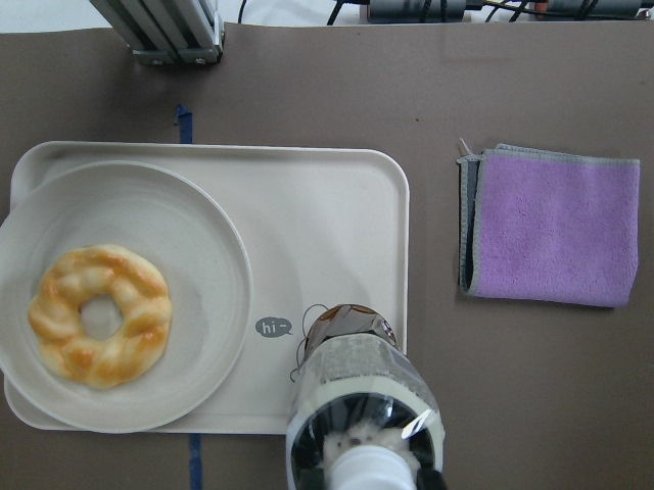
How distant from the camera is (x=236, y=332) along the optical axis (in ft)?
1.186

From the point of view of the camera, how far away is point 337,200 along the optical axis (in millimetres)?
376

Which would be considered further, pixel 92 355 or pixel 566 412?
pixel 566 412

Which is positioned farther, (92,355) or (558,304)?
(558,304)

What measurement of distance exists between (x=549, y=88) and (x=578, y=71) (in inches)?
1.10

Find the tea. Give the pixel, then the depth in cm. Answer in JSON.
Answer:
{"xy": [361, 403], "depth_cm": 18.3}

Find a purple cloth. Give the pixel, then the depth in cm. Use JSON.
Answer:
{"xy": [548, 225], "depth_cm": 36.9}

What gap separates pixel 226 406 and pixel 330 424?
0.708 ft

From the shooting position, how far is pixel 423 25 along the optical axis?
382 millimetres

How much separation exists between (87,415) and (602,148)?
45.2 cm

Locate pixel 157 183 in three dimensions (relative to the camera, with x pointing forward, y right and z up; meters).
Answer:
(0.357, -0.129, 0.045)

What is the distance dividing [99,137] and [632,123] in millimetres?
429

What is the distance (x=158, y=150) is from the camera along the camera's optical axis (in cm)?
37.1

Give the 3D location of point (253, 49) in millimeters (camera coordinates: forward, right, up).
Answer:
(377, -59, 155)

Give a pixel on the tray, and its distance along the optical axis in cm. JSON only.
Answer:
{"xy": [317, 225], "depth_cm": 37.6}

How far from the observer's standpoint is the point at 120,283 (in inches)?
13.40

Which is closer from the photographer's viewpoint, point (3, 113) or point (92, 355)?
point (92, 355)

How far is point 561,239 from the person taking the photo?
1.208 feet

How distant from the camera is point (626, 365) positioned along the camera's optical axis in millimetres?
380

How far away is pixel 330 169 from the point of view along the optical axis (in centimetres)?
37.7
